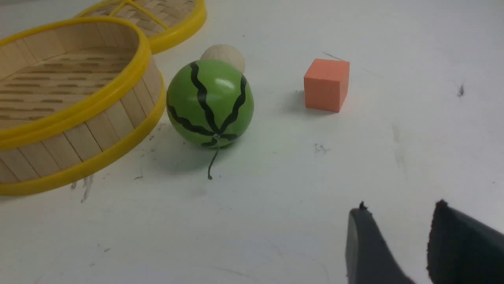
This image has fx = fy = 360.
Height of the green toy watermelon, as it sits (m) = 0.073
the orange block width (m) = 0.040
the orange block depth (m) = 0.308
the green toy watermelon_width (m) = 0.072
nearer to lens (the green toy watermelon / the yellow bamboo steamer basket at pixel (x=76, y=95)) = green toy watermelon
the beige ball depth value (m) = 0.379
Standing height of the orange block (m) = 0.036
